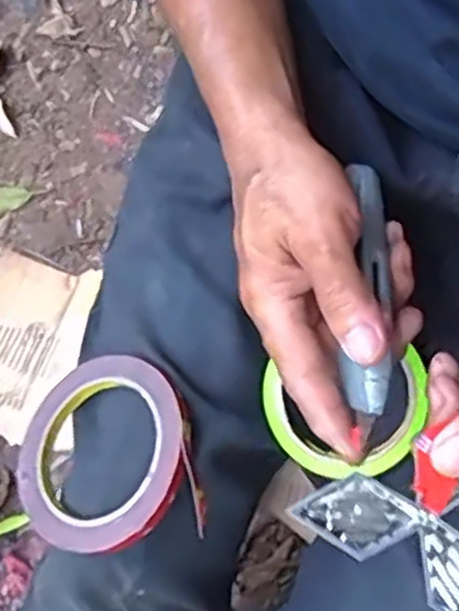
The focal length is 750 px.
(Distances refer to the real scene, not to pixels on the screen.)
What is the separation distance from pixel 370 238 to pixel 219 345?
124 millimetres

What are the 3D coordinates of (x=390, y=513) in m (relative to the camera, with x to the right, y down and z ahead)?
(0.065, 0.083, 0.313)

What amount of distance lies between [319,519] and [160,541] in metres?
0.146

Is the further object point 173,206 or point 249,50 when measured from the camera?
point 173,206

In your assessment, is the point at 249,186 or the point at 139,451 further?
the point at 139,451

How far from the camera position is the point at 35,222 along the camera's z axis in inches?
30.90

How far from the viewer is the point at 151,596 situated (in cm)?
44.9

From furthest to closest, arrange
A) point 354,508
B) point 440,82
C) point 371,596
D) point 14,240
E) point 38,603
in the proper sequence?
1. point 14,240
2. point 38,603
3. point 371,596
4. point 440,82
5. point 354,508

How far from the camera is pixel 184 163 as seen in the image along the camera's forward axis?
1.503 ft

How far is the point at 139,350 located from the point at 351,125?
0.588ft

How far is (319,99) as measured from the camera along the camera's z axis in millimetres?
414

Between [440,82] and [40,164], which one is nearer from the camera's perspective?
[440,82]

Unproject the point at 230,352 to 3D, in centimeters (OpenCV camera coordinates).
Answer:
(0.1, 2.6, 44.6)

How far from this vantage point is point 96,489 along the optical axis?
16.91 inches

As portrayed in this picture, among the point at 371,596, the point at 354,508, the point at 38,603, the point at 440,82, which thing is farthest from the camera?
the point at 38,603

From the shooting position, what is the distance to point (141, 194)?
1.543 ft

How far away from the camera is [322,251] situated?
1.051 ft

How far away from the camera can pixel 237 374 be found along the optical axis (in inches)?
17.64

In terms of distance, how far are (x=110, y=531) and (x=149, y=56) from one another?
23.66 inches

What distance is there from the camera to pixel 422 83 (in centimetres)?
36.2

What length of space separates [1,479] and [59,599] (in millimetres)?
295

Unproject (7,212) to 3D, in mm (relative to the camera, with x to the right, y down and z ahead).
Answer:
(-233, -98, 786)

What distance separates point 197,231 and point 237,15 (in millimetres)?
132
